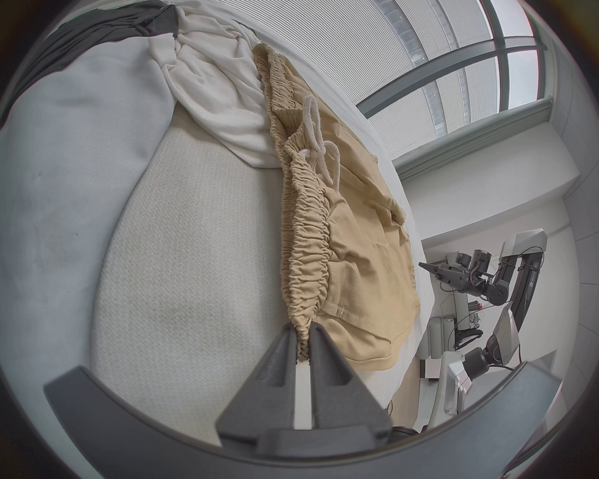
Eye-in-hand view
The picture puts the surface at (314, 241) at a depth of 9.5 centimetres.
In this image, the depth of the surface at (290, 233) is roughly 10.1 centimetres.
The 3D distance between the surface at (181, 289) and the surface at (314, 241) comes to 7.6 centimetres.
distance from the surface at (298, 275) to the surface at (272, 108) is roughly 14.2 centimetres
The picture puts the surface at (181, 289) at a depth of 6.6 centimetres.
